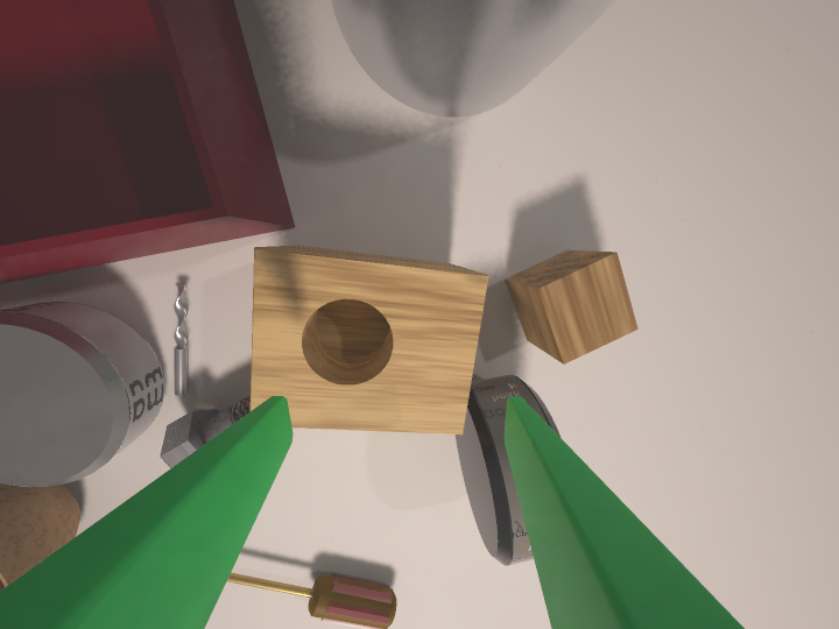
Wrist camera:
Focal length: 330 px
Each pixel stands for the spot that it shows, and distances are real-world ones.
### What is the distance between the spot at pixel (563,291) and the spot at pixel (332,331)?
About 11 centimetres.

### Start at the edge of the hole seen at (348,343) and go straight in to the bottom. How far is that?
About 3 centimetres.

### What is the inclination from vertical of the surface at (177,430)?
About 30 degrees.

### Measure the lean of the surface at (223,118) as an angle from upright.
About 0 degrees.

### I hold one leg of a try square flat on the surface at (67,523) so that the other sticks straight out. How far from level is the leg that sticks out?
About 19 degrees.

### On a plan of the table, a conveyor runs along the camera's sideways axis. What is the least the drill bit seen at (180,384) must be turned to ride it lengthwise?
About 82 degrees.

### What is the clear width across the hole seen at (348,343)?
About 3 centimetres.

